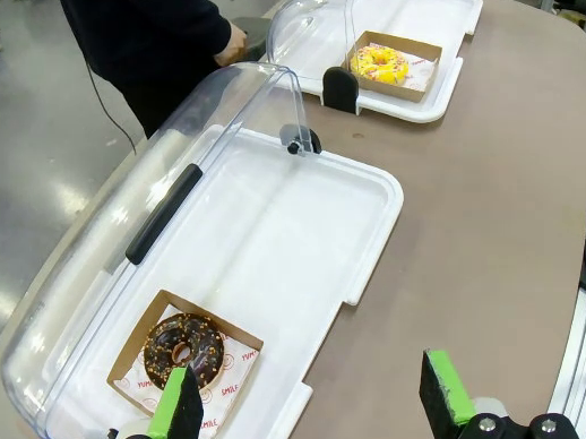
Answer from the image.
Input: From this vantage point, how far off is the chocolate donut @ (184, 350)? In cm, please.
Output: About 41.7 cm
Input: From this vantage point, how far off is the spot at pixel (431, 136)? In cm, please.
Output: About 56.8 cm
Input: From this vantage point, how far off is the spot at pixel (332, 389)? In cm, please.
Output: About 40.6 cm
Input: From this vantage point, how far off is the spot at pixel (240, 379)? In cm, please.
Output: About 41.2 cm
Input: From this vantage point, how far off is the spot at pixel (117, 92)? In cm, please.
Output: About 222.0 cm
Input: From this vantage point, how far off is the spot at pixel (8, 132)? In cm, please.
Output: About 225.3 cm
